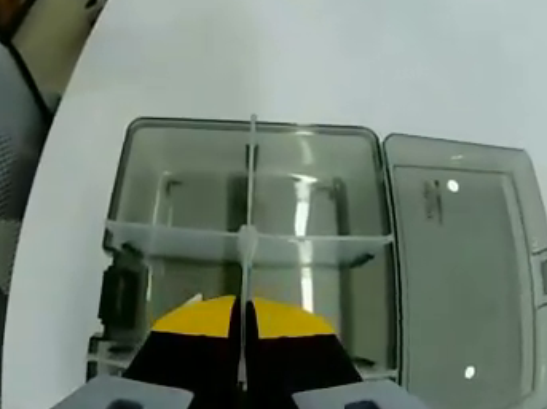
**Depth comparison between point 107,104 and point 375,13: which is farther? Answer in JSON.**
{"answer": "point 375,13"}

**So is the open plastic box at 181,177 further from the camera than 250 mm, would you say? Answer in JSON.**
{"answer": false}

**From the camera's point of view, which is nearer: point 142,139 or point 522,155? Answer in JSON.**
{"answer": "point 142,139"}

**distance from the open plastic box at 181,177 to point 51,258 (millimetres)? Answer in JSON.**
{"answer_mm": 88}

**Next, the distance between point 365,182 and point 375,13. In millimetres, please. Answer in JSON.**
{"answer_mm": 182}

